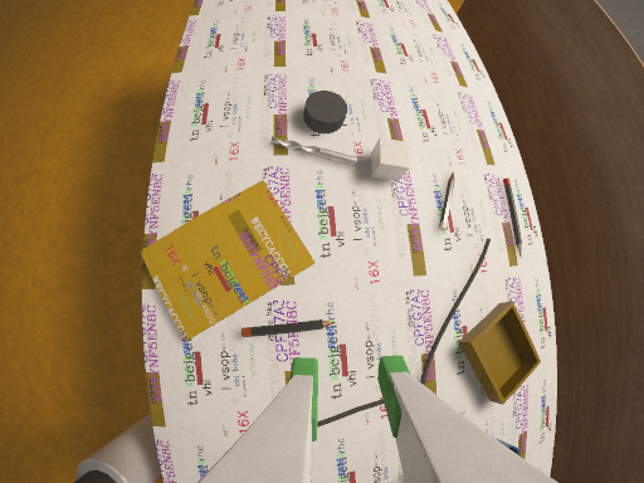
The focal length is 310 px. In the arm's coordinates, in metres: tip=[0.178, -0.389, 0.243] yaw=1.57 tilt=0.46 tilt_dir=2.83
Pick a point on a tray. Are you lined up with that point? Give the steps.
Tray: at (501, 352)
Spot straight below the gripper: (301, 336)
Gap right in the image ≈ 0.276 m
Gap up in the image ≈ -0.043 m
Image right, in the arm's axes = (cos(yaw), sin(yaw)) = (cos(1.57), sin(1.57)) = (0.001, 1.000)
Image up, in the arm's axes = (-sin(yaw), cos(yaw)) = (-1.000, 0.001)
Move = gap right × image right + gap up × image up = 0.276 × (0.001, 1.000) + (-0.043) × (-1.000, 0.001) = (0.043, 0.276) m
Goal = tip + move = (0.178, -0.389) + (0.043, 0.276) = (0.221, -0.113) m
Distance to move = √(0.043² + 0.276²) = 0.279 m
Lined up (within 0.02 m)? 0.279 ≥ 0.02, so no
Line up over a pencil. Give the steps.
Pencil: at (284, 328)
Spot straight below the gripper: (301, 336)
Gap right in the image ≈ -0.019 m
Gap up in the image ≈ 0.009 m
Image right, in the arm's axes = (cos(yaw), sin(yaw)) = (cos(1.57), sin(1.57)) = (0.001, 1.000)
Image up, in the arm's axes = (-sin(yaw), cos(yaw)) = (-1.000, 0.001)
Move = gap right × image right + gap up × image up = -0.019 × (0.001, 1.000) + 0.009 × (-1.000, 0.001) = (-0.009, -0.019) m
Goal = tip + move = (0.178, -0.389) + (-0.009, -0.019) = (0.169, -0.408) m
Distance to move = √((-0.009)² + (-0.019)²) = 0.021 m
Already lined up (within 0.02 m)? 0.021 ≥ 0.02, so no
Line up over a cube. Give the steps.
Cube: at (390, 159)
Spot straight below the gripper: (301, 336)
Gap right in the image ≈ 0.105 m
Gap up in the image ≈ 0.209 m
Image right, in the arm's axes = (cos(yaw), sin(yaw)) = (cos(1.57), sin(1.57)) = (0.001, 1.000)
Image up, in the arm's axes = (-sin(yaw), cos(yaw)) = (-1.000, 0.001)
Move = gap right × image right + gap up × image up = 0.105 × (0.001, 1.000) + 0.209 × (-1.000, 0.001) = (-0.209, 0.105) m
Goal = tip + move = (0.178, -0.389) + (-0.209, 0.105) = (-0.031, -0.284) m
Distance to move = √((-0.209)² + 0.105²) = 0.234 m
Already lined up (within 0.02 m)? 0.234 ≥ 0.02, so no
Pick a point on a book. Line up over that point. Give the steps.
Book: at (225, 259)
Spot straight below the gripper: (301, 336)
Gap right in the image ≈ -0.087 m
Gap up in the image ≈ 0.085 m
Image right, in the arm's axes = (cos(yaw), sin(yaw)) = (cos(1.57), sin(1.57)) = (0.001, 1.000)
Image up, in the arm's axes = (-sin(yaw), cos(yaw)) = (-1.000, 0.001)
Move = gap right × image right + gap up × image up = -0.087 × (0.001, 1.000) + 0.085 × (-1.000, 0.001) = (-0.085, -0.087) m
Goal = tip + move = (0.178, -0.389) + (-0.085, -0.087) = (0.093, -0.476) m
Distance to move = √((-0.085)² + (-0.087)²) = 0.122 m
Already lined up (within 0.02 m)? 0.122 ≥ 0.02, so no
